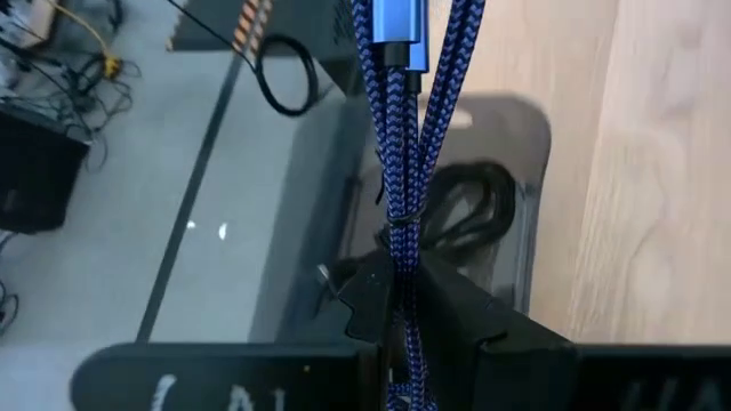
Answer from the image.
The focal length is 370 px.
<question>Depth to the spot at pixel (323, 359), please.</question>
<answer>Measured from the camera, the spot at pixel (323, 359) is 3.5 cm away.</answer>
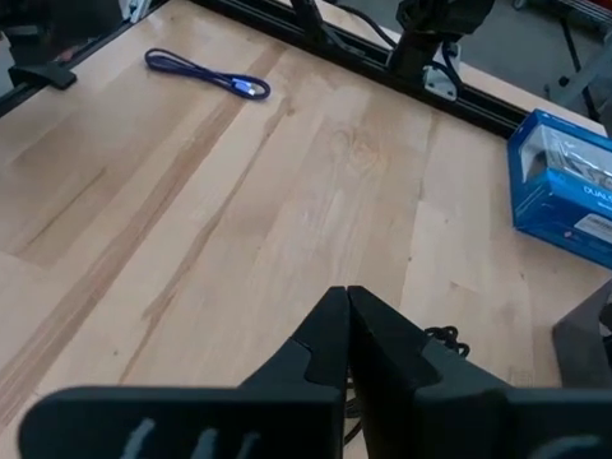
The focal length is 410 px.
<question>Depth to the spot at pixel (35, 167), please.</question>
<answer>Measured from the camera, the spot at pixel (35, 167) is 36.1 cm away.</answer>
